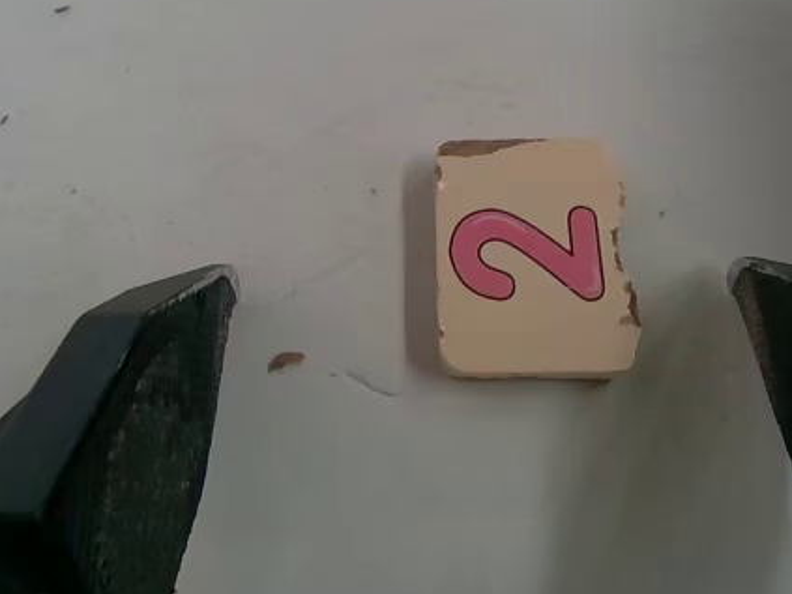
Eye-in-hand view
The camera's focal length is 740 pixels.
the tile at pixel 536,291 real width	25 mm
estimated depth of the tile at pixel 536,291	99 mm
